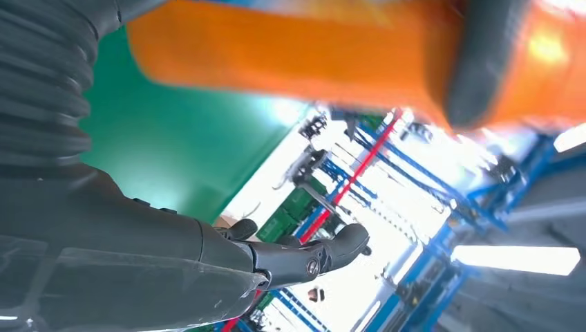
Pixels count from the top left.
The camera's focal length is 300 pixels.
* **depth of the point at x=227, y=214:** 85.5 cm.
